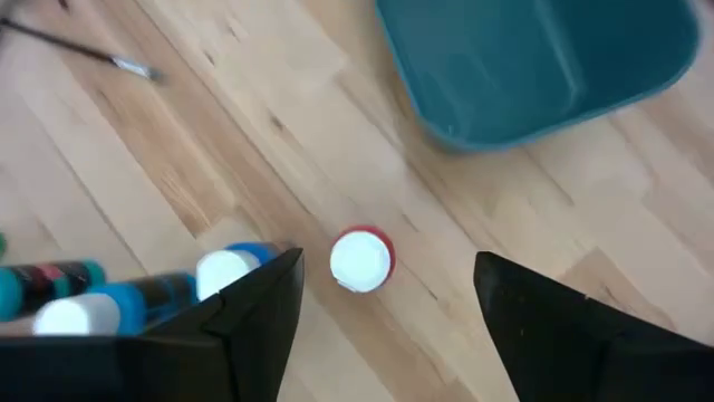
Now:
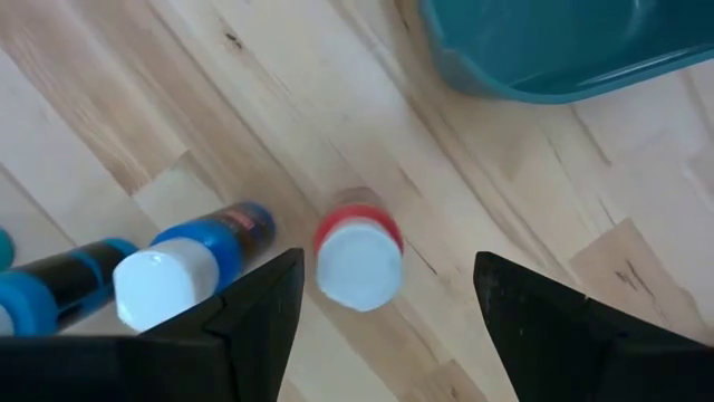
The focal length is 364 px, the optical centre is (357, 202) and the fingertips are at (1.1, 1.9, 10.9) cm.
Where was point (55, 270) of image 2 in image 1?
[145, 285]
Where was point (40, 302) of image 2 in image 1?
[138, 306]
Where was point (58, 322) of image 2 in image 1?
[146, 322]
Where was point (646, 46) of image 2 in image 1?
[582, 106]
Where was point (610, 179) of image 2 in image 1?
[575, 213]
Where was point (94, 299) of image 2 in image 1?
[168, 308]
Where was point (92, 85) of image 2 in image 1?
[176, 159]
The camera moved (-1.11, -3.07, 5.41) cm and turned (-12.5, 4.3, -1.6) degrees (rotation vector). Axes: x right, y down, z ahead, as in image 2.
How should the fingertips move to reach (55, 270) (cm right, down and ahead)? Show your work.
In image 1: (145, 285)
Lens distortion: small
Without the rotation = (145, 285) rotated by (12.5, -4.3, 1.6) degrees = (111, 200)
Parallax in y = 200 - 270 = -70 px
Pixels from centre = 200 - 202 = -2 px
Depth = (focal length * move down - pixels from centre * move ahead) / parallax = (364 * (-3.07) - (-2) * 5.41) / (-70) = (-1117.48 - (-10.82)) / (-70) = -1106.66 / (-70) = 15.8 cm
Right of the camera ≈ -13.3 cm
Down from the camera ≈ 3.0 cm
From the fingertips = (right, down, depth) - fingertips = (-13.3, 3.0, 15.8) - (1.1, 1.9, 10.9) = (-14.4, 1.1, 4.9) cm
Between the fingers? no
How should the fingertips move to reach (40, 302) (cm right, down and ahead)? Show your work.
In image 1: (138, 306)
Lens distortion: small
Without the rotation = (138, 306) rotated by (12.5, -4.3, 1.6) degrees = (106, 220)
Parallax in y = 220 - 302 = -82 px
Pixels from centre = 220 - 202 = 18 px
Depth = (focal length * move down - pixels from centre * move ahead) / parallax = (364 * (-3.07) - 18 * 5.41) / (-82) = (-1117.48 - 97.38) / (-82) = -1214.86 / (-82) = 14.8 cm
Right of the camera ≈ -13.1 cm
Down from the camera ≈ 4.1 cm
From the fingertips = (right, down, depth) - fingertips = (-13.1, 4.1, 14.8) - (1.1, 1.9, 10.9) = (-14.2, 2.2, 3.9) cm
Between the fingers? no
